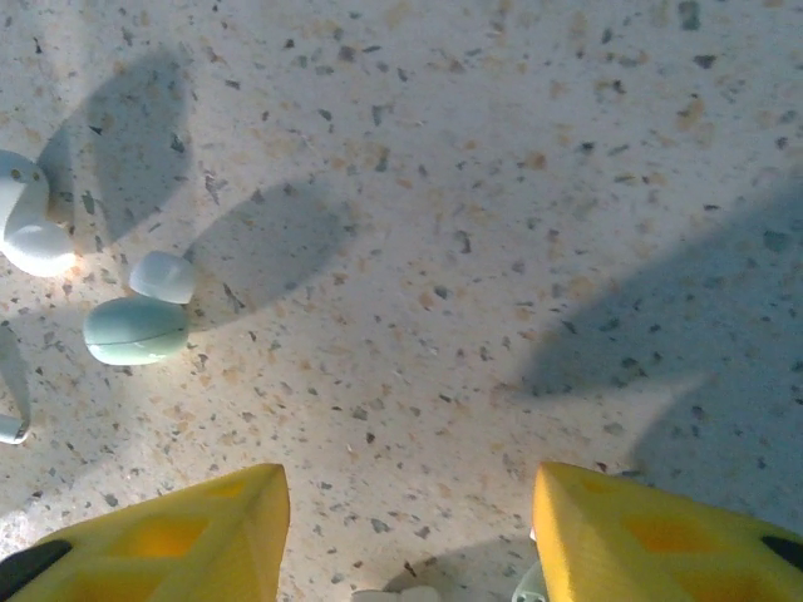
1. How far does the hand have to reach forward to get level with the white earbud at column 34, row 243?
1 inch.
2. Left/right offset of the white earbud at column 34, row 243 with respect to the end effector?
3 inches left.
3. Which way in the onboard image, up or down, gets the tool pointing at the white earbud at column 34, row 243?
Up.
